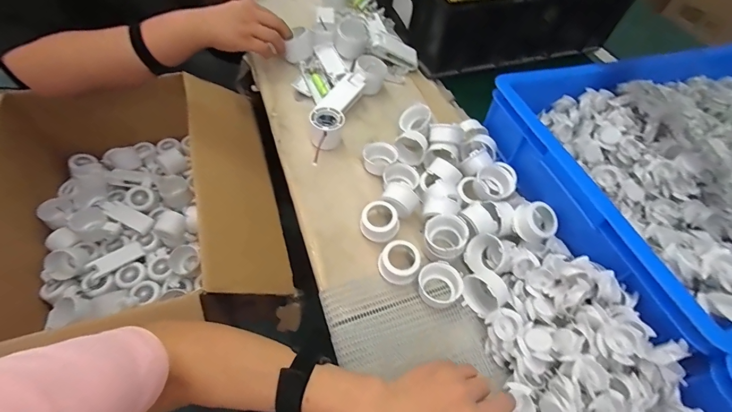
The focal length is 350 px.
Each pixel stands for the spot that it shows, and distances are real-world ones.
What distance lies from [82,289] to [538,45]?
104.3 centimetres

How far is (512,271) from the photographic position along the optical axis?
0.45 metres

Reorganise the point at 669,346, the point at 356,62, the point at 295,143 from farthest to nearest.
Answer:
the point at 356,62
the point at 295,143
the point at 669,346

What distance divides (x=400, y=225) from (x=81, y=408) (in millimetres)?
370

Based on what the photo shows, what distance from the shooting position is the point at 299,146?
1.872 ft

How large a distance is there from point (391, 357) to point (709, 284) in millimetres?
343

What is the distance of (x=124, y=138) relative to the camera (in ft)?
2.97

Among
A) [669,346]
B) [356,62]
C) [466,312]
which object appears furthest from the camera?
[356,62]

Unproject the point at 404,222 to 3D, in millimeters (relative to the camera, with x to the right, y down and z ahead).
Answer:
(54, 23, 498)

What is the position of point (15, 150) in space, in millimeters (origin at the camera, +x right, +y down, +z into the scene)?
(-698, -111, 706)

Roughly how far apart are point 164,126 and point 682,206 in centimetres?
110.6

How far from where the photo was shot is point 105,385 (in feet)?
0.75

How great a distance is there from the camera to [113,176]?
80.1cm

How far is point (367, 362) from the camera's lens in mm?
395

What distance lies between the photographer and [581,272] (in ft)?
1.30

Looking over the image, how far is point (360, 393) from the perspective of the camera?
0.992 ft

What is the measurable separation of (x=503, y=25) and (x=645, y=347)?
578mm

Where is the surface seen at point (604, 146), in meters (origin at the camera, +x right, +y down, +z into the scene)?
(0.360, -0.089, 0.535)

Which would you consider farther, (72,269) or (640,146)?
(72,269)

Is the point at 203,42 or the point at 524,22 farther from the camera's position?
the point at 524,22

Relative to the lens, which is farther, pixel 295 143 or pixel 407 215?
pixel 295 143

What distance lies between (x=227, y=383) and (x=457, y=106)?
0.58 meters

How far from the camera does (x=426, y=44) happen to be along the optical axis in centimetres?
71.2
